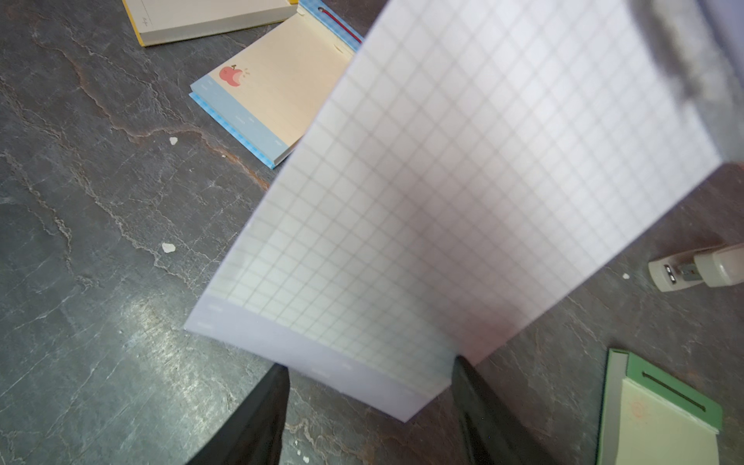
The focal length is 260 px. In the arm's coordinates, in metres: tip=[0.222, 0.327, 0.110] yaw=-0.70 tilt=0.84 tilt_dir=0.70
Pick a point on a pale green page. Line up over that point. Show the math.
Pale green page: at (662, 436)
Going straight down, the gripper lands at: (343, 355)
Error right in the image ≈ 0.248 m
Error up in the image ≈ -0.054 m
Image right, in the arm's axes = (cos(yaw), sin(yaw)) = (cos(-0.70), sin(-0.70)) = (0.765, -0.644)
Image up, in the arm's axes = (-sin(yaw), cos(yaw)) = (0.644, 0.765)
Move = error right × image right + error up × image up = 0.248 × (0.765, -0.644) + (-0.054) × (0.644, 0.765) = (0.155, -0.201) m
New position = tip + move = (0.222, 0.327) + (0.155, -0.201) = (0.377, 0.126) m
Length of the move = √(0.155² + (-0.201)²) = 0.254 m
Lined up before the move (within 0.02 m)? 0.254 ≥ 0.02, so no
